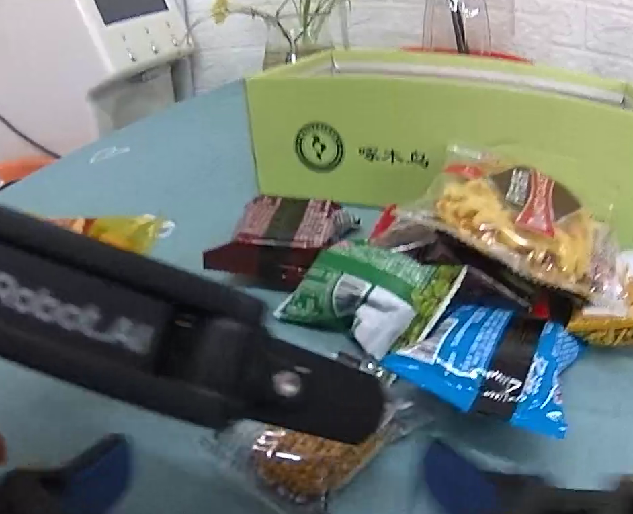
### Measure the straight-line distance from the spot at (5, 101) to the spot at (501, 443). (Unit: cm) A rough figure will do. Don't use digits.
ninety-six centimetres

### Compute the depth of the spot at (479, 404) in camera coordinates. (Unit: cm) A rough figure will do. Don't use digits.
sixteen centimetres

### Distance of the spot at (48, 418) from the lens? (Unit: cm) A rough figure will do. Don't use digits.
nineteen centimetres

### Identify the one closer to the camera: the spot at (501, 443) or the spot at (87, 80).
the spot at (501, 443)

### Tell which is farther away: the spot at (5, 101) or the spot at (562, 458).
the spot at (5, 101)

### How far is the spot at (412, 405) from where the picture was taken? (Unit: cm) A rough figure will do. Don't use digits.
eighteen centimetres

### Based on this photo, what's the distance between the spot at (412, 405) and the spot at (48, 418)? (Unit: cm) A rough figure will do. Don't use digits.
sixteen centimetres

